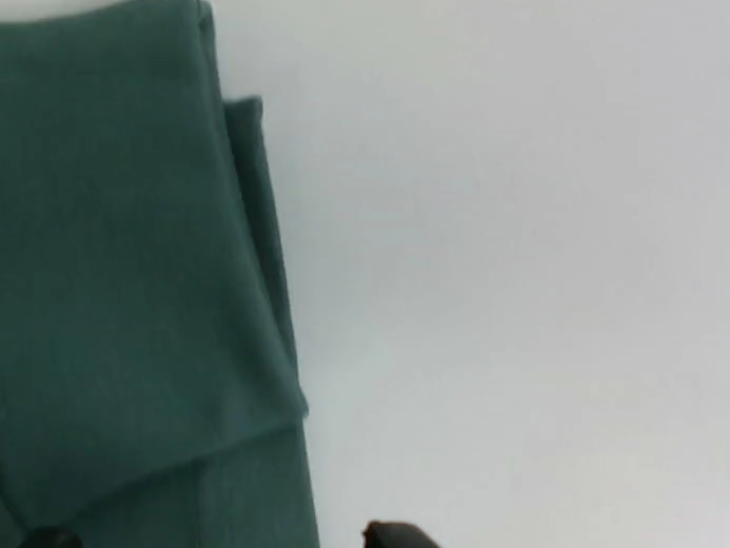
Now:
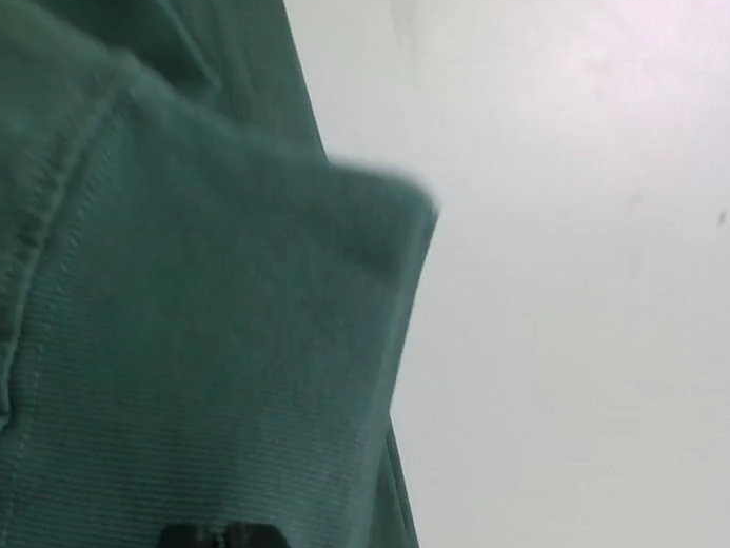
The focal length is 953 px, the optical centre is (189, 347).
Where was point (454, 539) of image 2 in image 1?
out of view
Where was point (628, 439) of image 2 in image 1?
out of view
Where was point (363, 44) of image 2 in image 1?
out of view
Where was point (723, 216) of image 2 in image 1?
out of view
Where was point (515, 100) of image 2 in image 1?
out of view
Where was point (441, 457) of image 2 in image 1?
out of view
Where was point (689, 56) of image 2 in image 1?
out of view
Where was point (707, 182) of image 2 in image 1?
out of view
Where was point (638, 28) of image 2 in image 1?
out of view
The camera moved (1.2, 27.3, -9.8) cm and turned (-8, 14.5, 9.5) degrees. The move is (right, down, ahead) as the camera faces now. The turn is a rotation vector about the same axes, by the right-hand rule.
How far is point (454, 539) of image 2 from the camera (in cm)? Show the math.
Match in image 1: out of view, so can't triangulate
Depth ≈ 30.0 cm
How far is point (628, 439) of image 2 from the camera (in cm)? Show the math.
Match in image 1: out of view, so can't triangulate
Depth ≈ 30.5 cm
